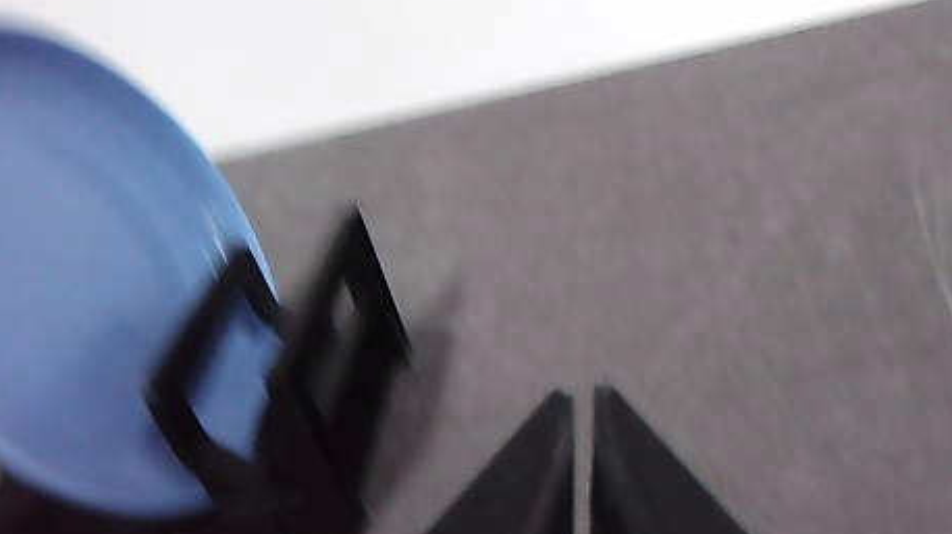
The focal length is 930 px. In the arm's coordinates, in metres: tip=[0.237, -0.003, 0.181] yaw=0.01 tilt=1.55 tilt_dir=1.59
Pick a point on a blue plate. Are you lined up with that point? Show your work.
Blue plate: at (42, 262)
Spot straight below the gripper: below the picture
Error right in the picture ≈ -0.225 m
Error up in the picture ≈ 0.227 m
Picture right, in the arm's axes = (cos(yaw), sin(yaw)) = (cos(0.01), sin(0.01)) = (1.000, 0.010)
Picture up, in the arm's axes = (-sin(yaw), cos(yaw)) = (-0.010, 1.000)
Move = error right * picture right + error up * picture up = -0.225 * (1.000, 0.010) + 0.227 * (-0.010, 1.000) = (-0.227, 0.225) m
Target = tip + move = (0.237, -0.003) + (-0.227, 0.225) = (0.010, 0.222) m
Length of the move = sqrt((-0.227)^2 + 0.225^2) = 0.320 m
Lined up (within 0.02 m)? 0.320 >= 0.02, so no
